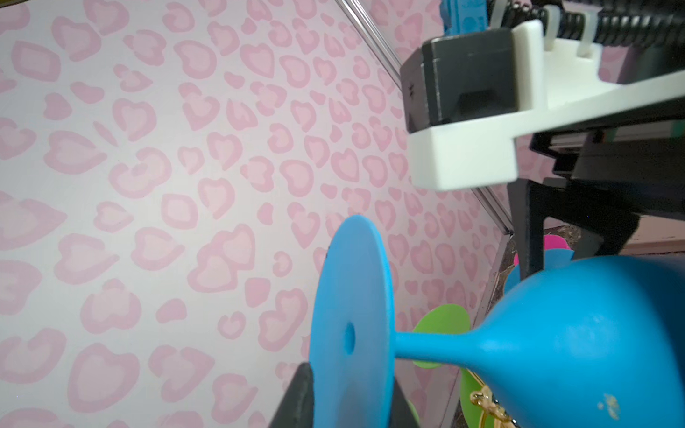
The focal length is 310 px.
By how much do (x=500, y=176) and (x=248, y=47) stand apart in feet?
2.078

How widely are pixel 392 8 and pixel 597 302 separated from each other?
0.786 metres

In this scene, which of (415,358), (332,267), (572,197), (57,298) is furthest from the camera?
(57,298)

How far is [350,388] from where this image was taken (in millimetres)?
85

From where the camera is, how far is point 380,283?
0.256 feet

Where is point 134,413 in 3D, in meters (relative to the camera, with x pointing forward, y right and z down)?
(0.396, -0.258, 0.231)

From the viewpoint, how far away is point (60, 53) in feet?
1.437

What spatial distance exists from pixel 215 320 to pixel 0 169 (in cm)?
31.8

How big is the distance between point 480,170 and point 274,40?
65.9 centimetres

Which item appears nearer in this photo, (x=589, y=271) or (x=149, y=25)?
(x=589, y=271)

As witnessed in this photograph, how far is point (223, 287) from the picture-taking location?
48.5cm

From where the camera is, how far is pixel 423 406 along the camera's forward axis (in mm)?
627

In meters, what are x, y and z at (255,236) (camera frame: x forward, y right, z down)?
(0.530, -0.148, 0.035)

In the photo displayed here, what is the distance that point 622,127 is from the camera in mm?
117

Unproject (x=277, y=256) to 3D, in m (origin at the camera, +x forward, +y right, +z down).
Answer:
(0.542, -0.113, 0.068)

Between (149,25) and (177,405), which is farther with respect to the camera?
(149,25)

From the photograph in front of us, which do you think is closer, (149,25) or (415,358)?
(415,358)

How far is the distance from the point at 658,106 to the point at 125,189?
1.769 ft

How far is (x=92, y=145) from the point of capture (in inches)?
17.14

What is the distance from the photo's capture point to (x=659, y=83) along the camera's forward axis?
97mm

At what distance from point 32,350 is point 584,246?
539 mm

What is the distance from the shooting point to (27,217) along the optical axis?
1.255 feet

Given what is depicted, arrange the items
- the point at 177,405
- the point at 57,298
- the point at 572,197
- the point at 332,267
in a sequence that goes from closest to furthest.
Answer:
the point at 332,267
the point at 572,197
the point at 57,298
the point at 177,405
